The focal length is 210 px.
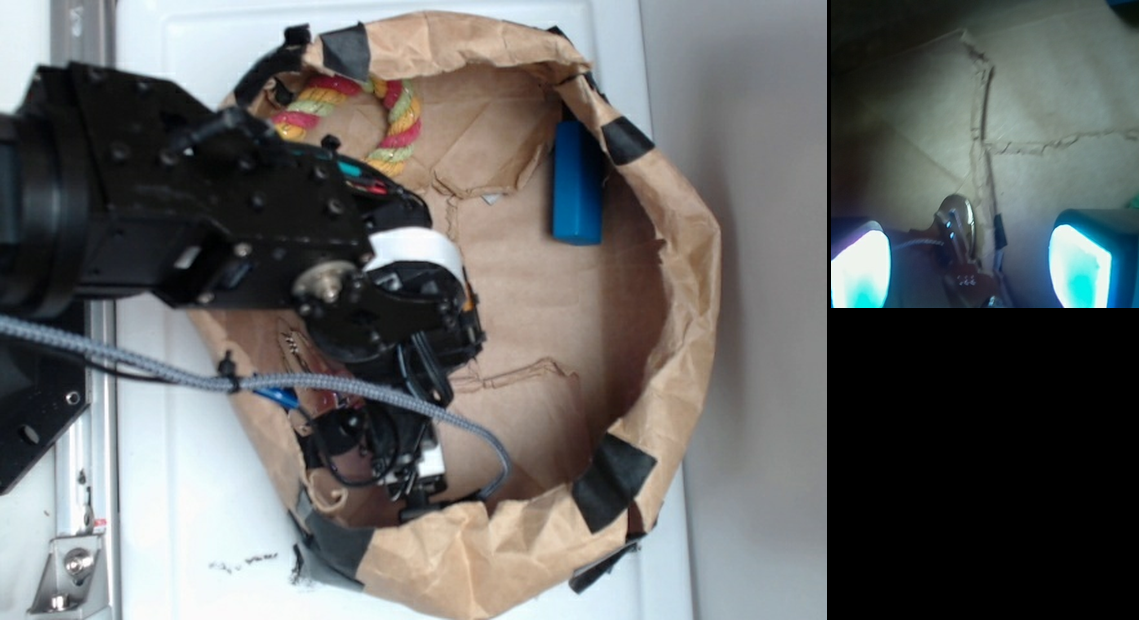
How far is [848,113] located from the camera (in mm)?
116

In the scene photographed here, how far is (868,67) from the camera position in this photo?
0.118m

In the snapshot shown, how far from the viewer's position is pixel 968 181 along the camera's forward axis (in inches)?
3.91

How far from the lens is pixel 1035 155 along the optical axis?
0.322 ft

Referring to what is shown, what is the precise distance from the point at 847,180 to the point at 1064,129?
0.384 ft

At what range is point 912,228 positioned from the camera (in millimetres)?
99

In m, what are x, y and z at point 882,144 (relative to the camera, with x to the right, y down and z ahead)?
(-0.056, -0.005, 0.110)

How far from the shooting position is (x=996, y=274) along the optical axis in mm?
89

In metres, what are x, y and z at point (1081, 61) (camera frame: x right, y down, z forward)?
(0.045, -0.043, 0.103)

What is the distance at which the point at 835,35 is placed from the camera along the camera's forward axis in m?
0.100

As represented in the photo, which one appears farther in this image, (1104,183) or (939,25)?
(939,25)

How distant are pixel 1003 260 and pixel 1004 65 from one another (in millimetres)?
92

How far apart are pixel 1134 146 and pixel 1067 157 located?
29mm

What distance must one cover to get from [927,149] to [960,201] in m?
0.032

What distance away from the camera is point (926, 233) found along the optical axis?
96mm

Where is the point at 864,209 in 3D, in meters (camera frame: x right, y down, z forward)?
(-0.065, 0.030, 0.106)

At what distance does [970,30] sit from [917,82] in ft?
0.131

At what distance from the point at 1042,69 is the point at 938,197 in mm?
80

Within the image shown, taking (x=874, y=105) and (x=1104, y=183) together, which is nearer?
(x=1104, y=183)

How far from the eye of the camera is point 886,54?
11.6 centimetres
